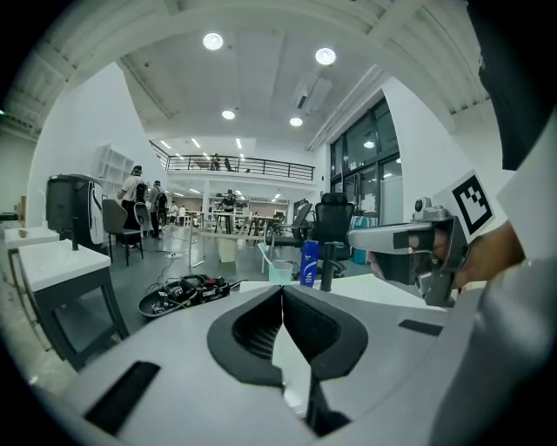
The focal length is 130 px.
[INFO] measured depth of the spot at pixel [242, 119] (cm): 479
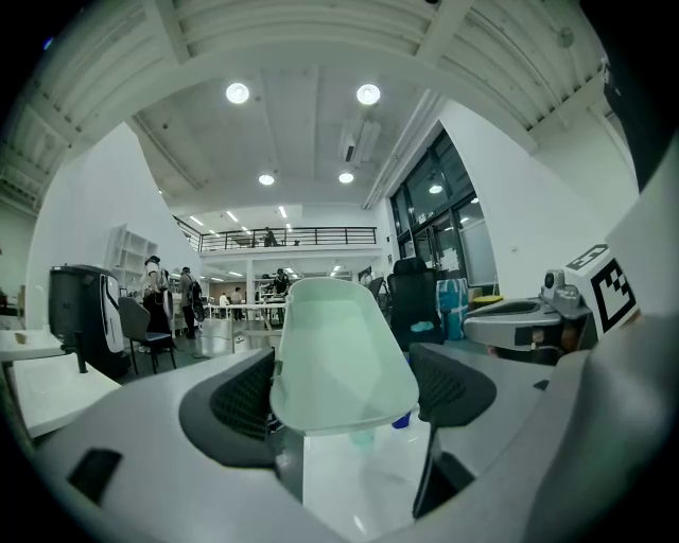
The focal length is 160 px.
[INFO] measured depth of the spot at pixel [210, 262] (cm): 474
